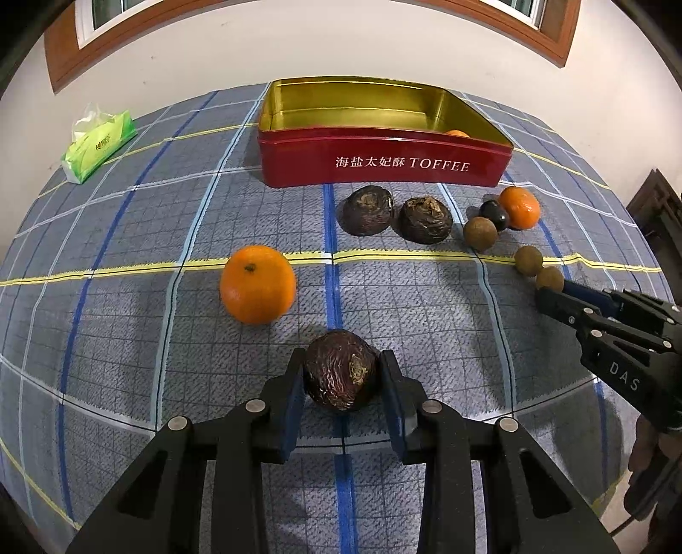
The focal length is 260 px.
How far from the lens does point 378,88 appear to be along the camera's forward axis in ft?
0.859

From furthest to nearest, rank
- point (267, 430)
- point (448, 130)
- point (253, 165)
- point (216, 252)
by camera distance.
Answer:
point (448, 130)
point (253, 165)
point (216, 252)
point (267, 430)

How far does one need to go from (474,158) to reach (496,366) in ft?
0.579

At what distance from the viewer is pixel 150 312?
13.6 centimetres

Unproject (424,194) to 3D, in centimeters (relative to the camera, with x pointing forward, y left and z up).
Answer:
(20.3, -6.9, 7.8)

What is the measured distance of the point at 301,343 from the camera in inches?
5.27

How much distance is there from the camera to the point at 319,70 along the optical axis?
460 mm

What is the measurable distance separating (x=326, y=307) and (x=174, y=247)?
0.405 ft

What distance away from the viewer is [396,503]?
91mm

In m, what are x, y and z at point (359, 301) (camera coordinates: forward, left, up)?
(0.147, -0.010, -0.008)

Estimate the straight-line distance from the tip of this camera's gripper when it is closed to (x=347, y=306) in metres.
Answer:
0.029

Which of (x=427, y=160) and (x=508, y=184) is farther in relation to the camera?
(x=508, y=184)

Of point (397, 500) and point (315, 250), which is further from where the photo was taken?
point (315, 250)

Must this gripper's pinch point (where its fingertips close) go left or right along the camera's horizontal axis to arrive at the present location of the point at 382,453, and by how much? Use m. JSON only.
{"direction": "right", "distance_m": 0.019}

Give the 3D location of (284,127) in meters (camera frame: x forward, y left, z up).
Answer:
(0.259, 0.067, 0.188)

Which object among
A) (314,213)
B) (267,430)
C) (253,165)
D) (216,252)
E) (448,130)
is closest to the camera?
(267,430)

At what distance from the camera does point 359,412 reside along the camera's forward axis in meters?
0.117

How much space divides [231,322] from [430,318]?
113 millimetres

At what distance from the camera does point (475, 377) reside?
0.126 meters

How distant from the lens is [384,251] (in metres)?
0.167

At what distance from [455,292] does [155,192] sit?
276mm

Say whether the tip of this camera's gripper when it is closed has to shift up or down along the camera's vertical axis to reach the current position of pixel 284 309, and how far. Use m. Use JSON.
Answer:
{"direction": "up", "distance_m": 0.024}

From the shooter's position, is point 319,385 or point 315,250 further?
point 315,250

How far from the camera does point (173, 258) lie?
15.8 centimetres

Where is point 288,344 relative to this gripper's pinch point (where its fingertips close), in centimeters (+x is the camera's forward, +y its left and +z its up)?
(0.3, 2.8, 0.5)

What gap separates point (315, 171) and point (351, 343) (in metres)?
0.139
